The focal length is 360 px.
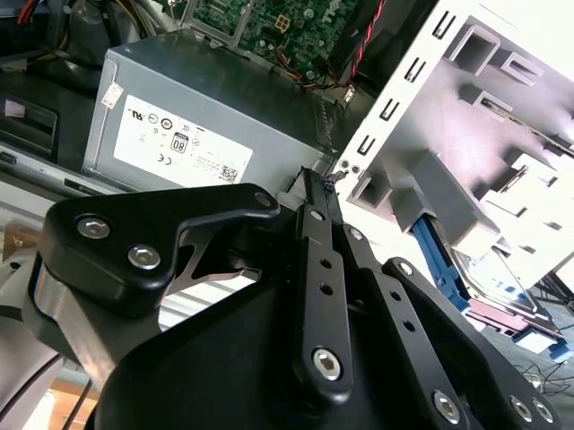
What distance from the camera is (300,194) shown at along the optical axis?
14.5cm

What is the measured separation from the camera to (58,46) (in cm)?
31.4

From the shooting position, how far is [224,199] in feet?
0.34

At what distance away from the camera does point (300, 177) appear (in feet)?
0.52

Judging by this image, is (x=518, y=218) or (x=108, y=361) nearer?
(x=108, y=361)

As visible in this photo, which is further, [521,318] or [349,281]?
[521,318]

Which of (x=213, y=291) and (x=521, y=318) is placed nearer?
(x=521, y=318)

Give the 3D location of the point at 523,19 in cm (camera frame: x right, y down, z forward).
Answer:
(20.7, -17.0, 30.7)

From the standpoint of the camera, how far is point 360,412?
0.07 meters

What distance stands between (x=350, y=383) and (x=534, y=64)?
34.9 cm

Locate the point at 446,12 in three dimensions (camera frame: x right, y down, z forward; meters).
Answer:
(0.072, -0.090, 0.159)

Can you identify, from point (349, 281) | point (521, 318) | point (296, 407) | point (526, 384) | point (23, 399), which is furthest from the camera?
point (23, 399)

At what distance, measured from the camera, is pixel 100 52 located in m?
0.33

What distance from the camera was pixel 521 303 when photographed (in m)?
0.30

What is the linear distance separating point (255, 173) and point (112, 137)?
8.8 cm

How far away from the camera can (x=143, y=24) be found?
0.971 feet

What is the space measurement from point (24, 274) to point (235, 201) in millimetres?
441

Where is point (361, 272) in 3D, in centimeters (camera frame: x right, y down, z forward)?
(2.2, 1.7, 10.3)

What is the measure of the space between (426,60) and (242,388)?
168mm

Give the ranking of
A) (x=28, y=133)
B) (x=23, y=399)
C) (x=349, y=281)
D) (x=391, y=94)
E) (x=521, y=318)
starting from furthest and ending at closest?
(x=23, y=399) → (x=521, y=318) → (x=28, y=133) → (x=391, y=94) → (x=349, y=281)

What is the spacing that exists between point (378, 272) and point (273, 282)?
0.03 meters

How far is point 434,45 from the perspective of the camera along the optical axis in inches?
6.51

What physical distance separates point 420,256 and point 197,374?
0.43m
